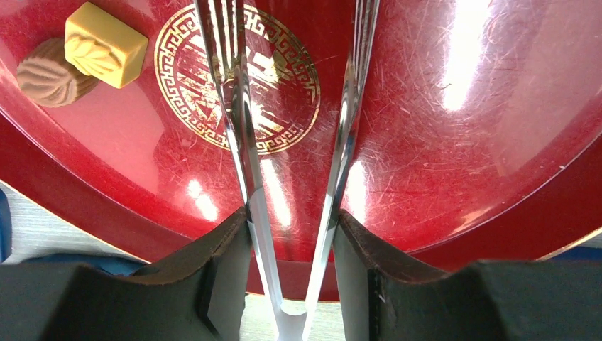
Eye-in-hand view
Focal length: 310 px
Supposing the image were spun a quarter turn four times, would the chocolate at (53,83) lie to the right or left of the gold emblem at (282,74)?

Left.

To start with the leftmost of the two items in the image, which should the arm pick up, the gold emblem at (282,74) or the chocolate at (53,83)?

The chocolate.

